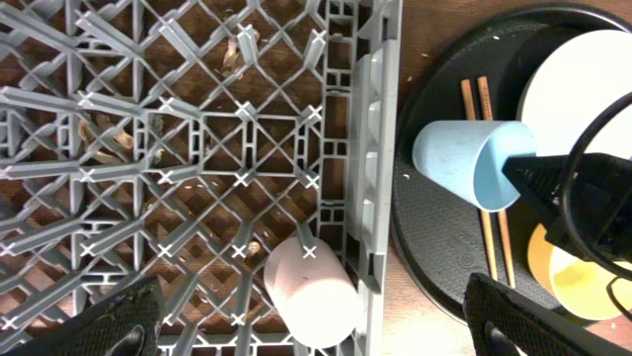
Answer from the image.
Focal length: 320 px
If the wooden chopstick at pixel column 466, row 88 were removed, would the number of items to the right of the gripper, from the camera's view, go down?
yes

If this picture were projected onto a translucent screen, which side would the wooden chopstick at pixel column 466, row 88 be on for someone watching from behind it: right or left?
left

